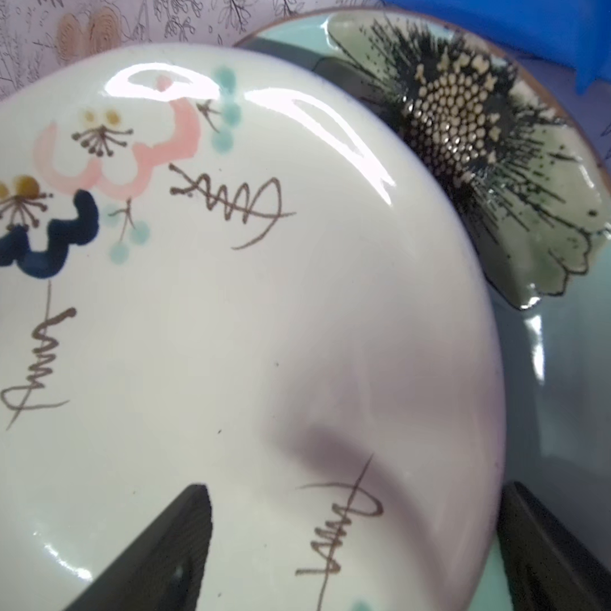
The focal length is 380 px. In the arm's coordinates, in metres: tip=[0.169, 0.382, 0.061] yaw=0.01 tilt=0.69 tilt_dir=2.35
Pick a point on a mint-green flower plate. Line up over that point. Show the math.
Mint-green flower plate: pixel (577, 371)
Where the gripper would land: (371, 487)
Error right in the picture ≈ 0.049 m
Error up in the picture ≈ 0.032 m
Picture right, in the arm's axes = (cos(yaw), sin(yaw)) = (cos(0.01), sin(0.01)) = (1.000, 0.010)
Picture up, in the arm's axes = (-sin(yaw), cos(yaw)) = (-0.010, 1.000)
Move = error right × picture right + error up × picture up = 0.049 × (1.000, 0.010) + 0.032 × (-0.010, 1.000) = (0.049, 0.032) m
New position = tip + move = (0.169, 0.382) + (0.049, 0.032) = (0.218, 0.414) m
Distance to move = √(0.049² + 0.032²) = 0.059 m
Lined up to begin with (within 0.02 m)? 0.059 ≥ 0.02, so no
